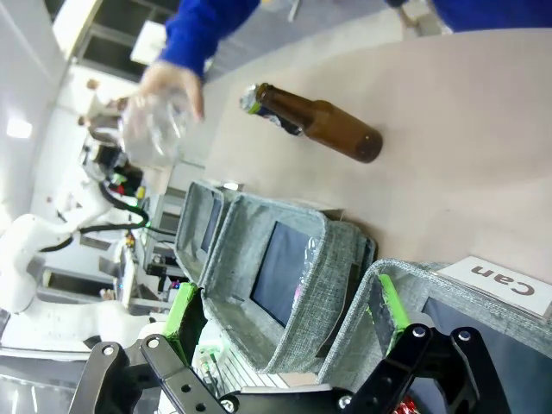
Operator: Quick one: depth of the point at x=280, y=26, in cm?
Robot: 286.3
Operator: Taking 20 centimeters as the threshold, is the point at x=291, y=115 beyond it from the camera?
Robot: yep
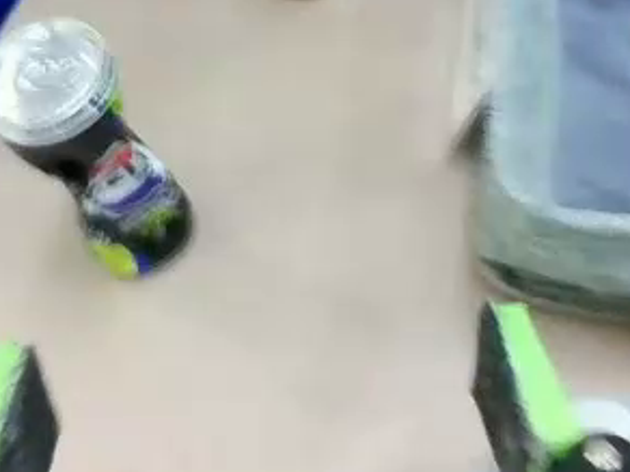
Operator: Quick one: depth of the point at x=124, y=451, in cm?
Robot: 33.8
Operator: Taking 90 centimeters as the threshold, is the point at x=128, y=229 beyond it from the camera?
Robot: nope
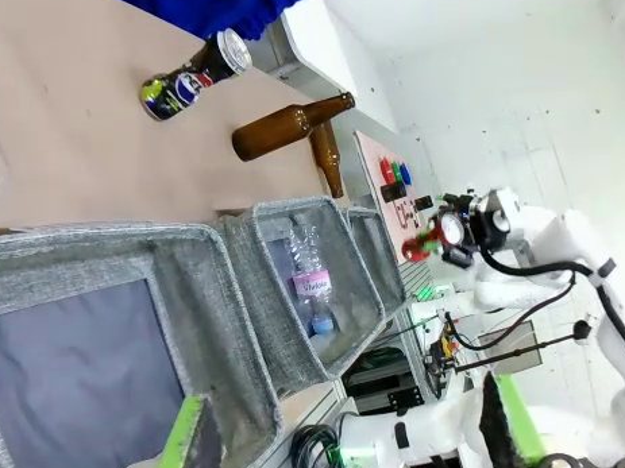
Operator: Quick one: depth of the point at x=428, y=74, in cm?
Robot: 342.1
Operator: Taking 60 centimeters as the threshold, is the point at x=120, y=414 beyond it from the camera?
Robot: nope
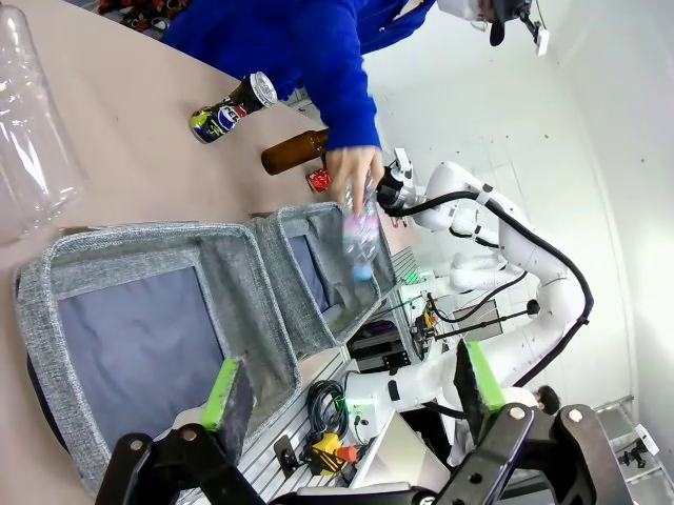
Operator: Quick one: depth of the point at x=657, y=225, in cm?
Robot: 208.5
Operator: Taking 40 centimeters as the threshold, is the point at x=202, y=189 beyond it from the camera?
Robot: yep
